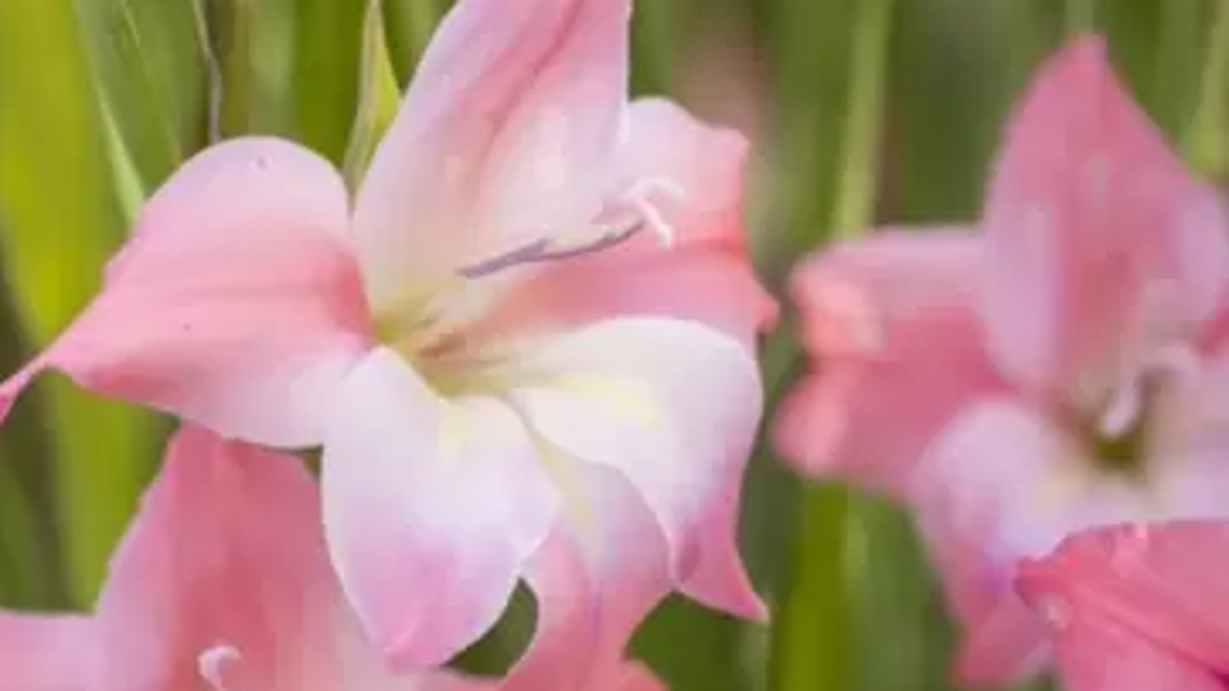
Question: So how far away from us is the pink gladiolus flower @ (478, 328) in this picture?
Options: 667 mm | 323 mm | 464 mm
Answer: 323 mm

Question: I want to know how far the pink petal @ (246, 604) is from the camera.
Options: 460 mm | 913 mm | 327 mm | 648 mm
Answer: 327 mm

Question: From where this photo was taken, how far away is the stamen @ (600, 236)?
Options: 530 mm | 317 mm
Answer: 317 mm

